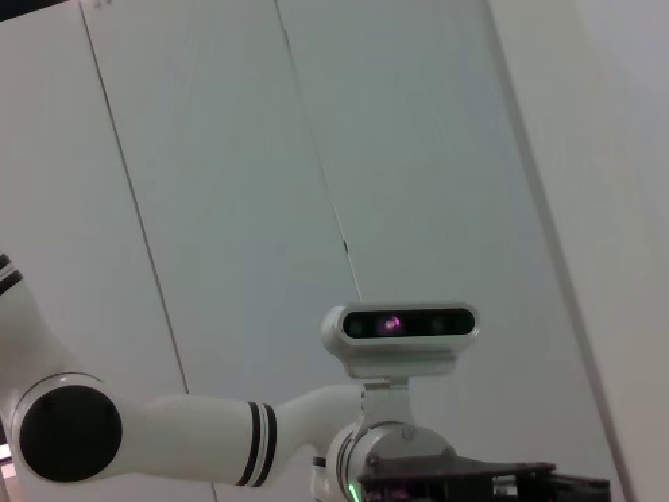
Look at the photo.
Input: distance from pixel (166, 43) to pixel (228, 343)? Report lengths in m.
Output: 0.60 m
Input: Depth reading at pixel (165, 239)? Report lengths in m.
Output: 1.61 m
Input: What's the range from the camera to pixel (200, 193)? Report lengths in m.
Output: 1.61 m
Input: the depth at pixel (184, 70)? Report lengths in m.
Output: 1.61 m
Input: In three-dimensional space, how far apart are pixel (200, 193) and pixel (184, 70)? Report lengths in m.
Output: 0.24 m
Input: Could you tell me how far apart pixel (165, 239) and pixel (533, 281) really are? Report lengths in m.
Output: 0.72 m
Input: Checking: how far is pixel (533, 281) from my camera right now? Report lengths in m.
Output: 1.55 m
